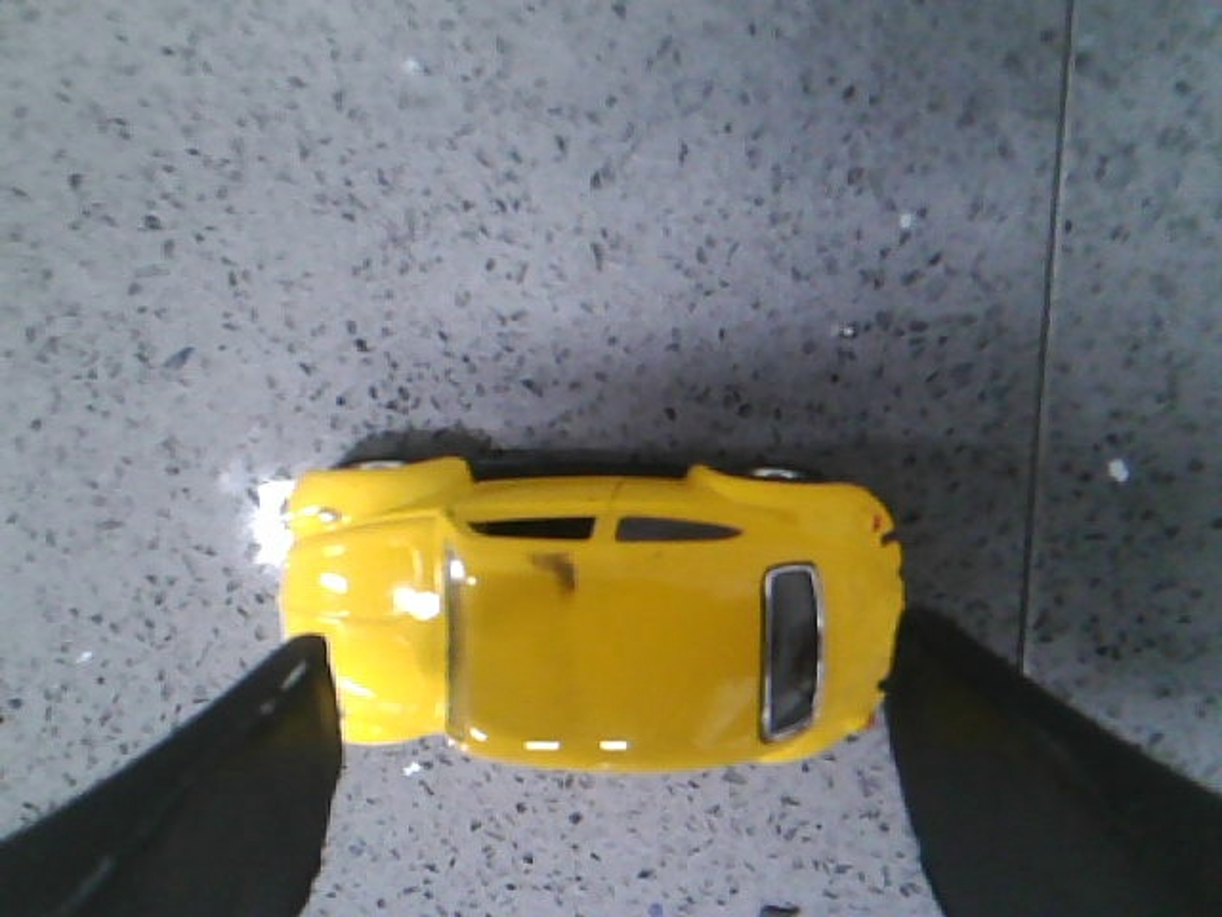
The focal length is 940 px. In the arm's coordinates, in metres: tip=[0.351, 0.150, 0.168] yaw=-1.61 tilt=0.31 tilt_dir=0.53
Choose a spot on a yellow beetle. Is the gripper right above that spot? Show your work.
Yellow beetle: at (701, 616)
Spot straight below the gripper: (647, 651)
Gap right in the image ≈ 0.007 m
Gap up in the image ≈ 0.005 m
Image right, in the arm's axes = (cos(yaw), sin(yaw)) = (cos(-1.61), sin(-1.61)) = (-0.039, -0.999)
Image up, in the arm's axes = (-sin(yaw), cos(yaw)) = (0.999, -0.039)
Move = gap right * image right + gap up * image up = 0.007 * (-0.039, -0.999) + 0.005 * (0.999, -0.039) = (0.005, -0.007) m
New position = tip + move = (0.351, 0.150) + (0.005, -0.007) = (0.356, 0.143) m
Distance to move = sqrt(0.005^2 + (-0.007)^2) = 0.009 m
Lined up (within 0.02 m)? 0.009 < 0.02, so yes
